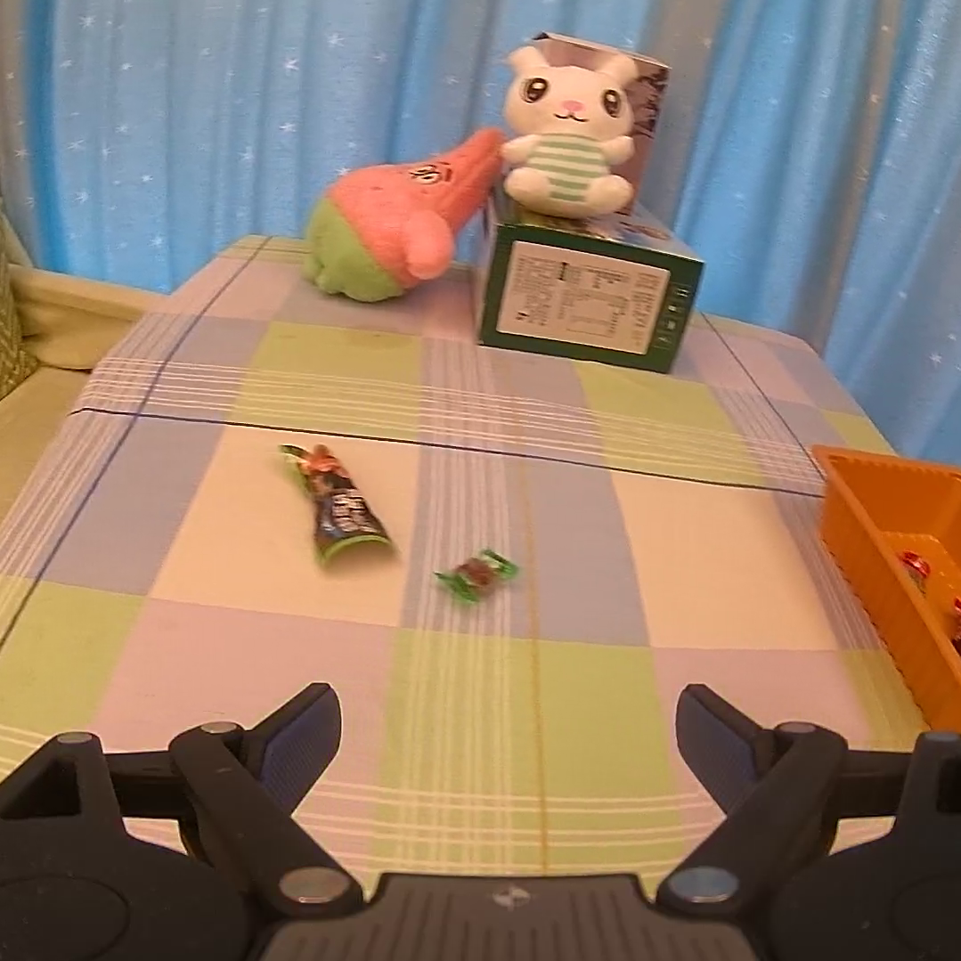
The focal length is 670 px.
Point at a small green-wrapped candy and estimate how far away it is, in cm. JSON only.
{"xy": [477, 576], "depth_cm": 38.4}
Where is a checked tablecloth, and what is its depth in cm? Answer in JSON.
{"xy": [528, 683], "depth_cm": 35.2}
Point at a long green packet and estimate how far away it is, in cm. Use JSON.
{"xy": [339, 516], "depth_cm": 39.3}
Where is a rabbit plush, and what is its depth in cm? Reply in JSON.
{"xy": [568, 140], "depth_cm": 53.8}
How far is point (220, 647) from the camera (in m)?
0.33
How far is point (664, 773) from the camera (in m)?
0.32
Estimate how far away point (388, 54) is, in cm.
75.8
